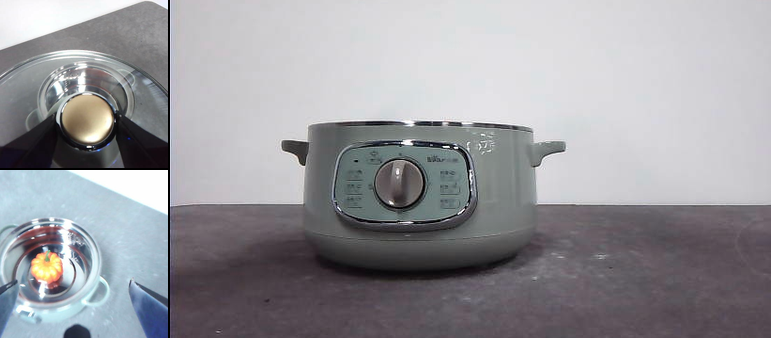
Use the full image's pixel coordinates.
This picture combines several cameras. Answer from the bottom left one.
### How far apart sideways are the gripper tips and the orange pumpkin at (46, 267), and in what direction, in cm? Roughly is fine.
left 6 cm

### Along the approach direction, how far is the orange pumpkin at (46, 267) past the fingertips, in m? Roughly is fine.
0.22 m

